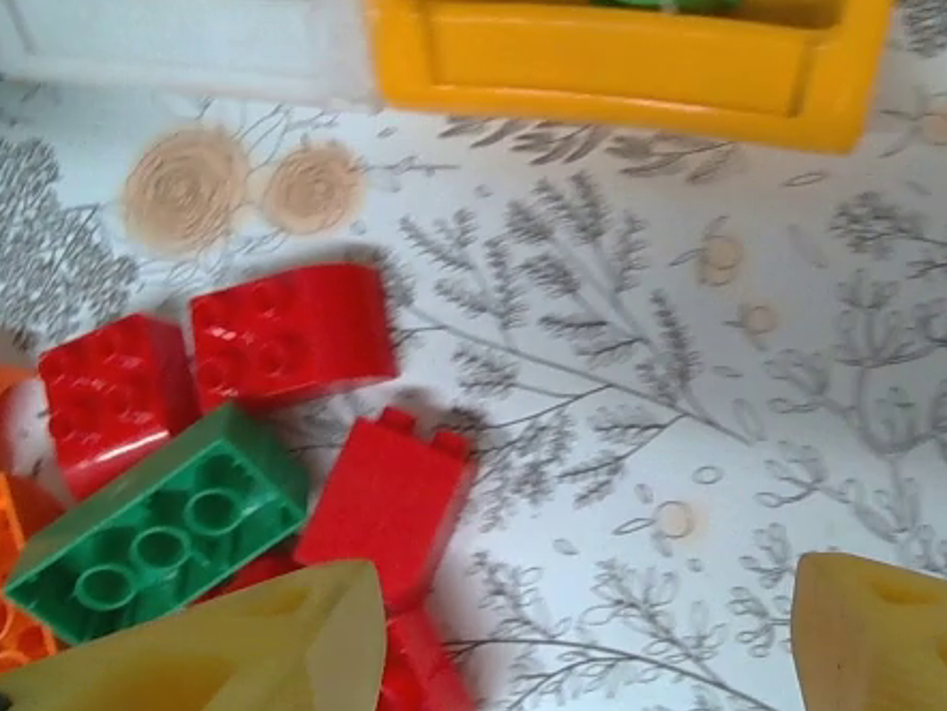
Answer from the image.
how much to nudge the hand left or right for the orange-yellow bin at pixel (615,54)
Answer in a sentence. The arm's lateral step to align the jaws with the orange-yellow bin at pixel (615,54) is 0.9 centimetres to the right.
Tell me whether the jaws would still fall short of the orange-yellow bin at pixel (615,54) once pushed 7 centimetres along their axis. yes
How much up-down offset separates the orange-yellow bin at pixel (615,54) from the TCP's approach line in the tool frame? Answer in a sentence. To bring the jaws onto the orange-yellow bin at pixel (615,54) vertically in the wrist view, the gripper should travel 3.6 centimetres up.
